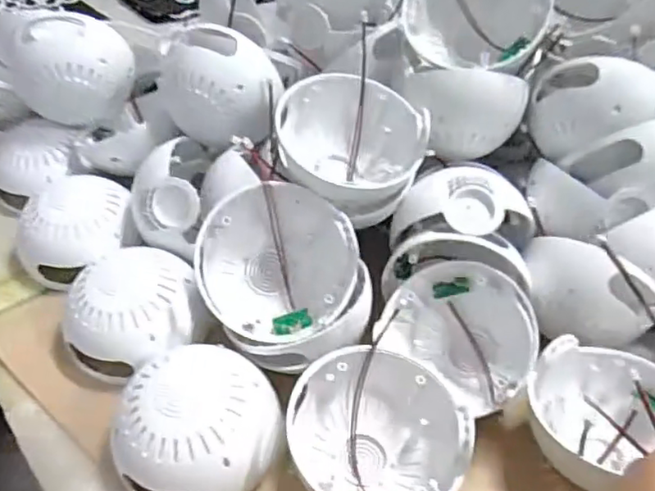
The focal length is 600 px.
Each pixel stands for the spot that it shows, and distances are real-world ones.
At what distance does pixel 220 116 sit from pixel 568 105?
28.7cm

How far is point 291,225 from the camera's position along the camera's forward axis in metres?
0.486

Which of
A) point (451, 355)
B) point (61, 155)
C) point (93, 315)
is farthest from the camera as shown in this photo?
point (61, 155)

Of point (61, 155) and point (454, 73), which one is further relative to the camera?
point (61, 155)

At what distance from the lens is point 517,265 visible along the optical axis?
455 millimetres

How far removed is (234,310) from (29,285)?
0.210 m

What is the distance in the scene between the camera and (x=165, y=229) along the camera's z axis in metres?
0.498

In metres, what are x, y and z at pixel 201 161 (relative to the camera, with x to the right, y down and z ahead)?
(-0.117, -0.078, 0.558)

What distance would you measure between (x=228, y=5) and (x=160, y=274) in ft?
0.794

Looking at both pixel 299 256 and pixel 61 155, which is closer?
pixel 299 256

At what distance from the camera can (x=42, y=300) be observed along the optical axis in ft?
1.717

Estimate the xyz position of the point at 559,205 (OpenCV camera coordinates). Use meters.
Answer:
(0.186, -0.032, 0.486)

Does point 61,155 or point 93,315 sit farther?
point 61,155

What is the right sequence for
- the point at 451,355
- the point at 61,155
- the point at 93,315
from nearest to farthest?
the point at 93,315 < the point at 451,355 < the point at 61,155

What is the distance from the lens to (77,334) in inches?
17.76

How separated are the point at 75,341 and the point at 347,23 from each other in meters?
0.353

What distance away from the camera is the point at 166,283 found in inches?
18.14

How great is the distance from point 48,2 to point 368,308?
0.778m

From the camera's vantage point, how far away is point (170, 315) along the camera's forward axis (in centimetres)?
45.4

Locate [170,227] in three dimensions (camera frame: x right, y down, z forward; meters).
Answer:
(-0.130, -0.015, 0.497)

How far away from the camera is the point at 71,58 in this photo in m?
0.547

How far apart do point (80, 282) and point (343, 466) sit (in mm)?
241

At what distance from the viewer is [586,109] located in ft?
1.551
